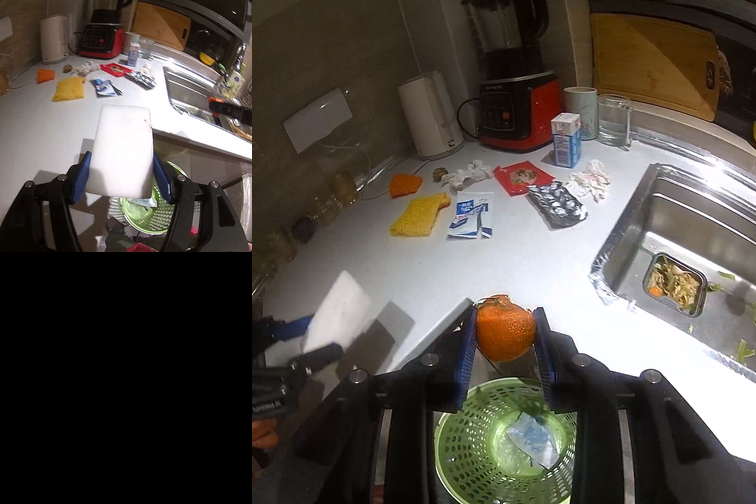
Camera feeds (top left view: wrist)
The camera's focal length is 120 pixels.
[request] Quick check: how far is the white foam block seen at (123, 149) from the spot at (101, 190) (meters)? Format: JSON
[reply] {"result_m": 0.045}
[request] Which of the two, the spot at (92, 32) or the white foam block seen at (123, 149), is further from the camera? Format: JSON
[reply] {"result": "spot at (92, 32)"}
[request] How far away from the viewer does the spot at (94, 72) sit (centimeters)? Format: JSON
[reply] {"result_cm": 42.4}
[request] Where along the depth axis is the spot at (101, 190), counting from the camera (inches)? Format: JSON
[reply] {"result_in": 3.7}
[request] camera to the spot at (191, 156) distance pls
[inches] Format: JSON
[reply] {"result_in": 14.9}
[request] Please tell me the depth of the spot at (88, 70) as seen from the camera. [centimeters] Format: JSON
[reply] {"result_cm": 38.0}
